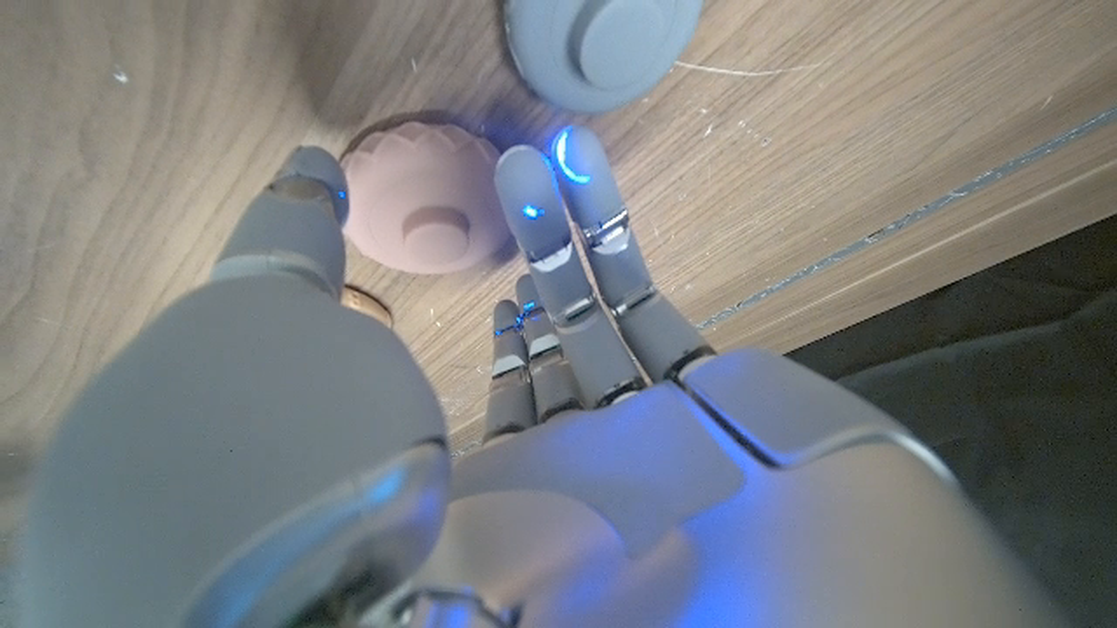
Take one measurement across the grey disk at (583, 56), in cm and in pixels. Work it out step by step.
Actual span ~ 5.3 cm
Opposite edges: (510, 56), (678, 56)
Apparent span = 678 - 510 = 168 px
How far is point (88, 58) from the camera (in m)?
0.11
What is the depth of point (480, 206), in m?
0.16
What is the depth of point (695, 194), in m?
0.21
